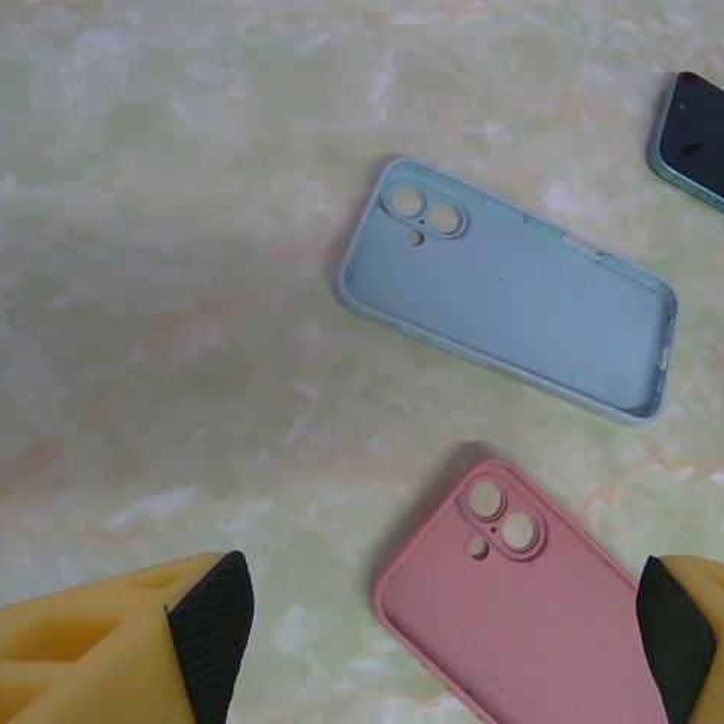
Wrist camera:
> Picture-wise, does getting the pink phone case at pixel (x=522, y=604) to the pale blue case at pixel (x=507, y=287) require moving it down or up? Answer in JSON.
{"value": "up"}
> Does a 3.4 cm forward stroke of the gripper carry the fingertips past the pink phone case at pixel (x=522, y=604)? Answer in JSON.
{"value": false}
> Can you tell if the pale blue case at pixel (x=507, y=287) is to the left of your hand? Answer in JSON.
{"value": false}
